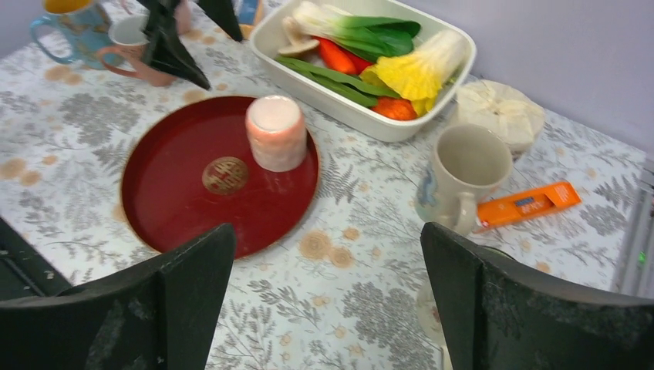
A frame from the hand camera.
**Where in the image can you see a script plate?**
I don't see any script plate in this image.

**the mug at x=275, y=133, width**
I'd estimate 8.4 centimetres.

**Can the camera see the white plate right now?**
No

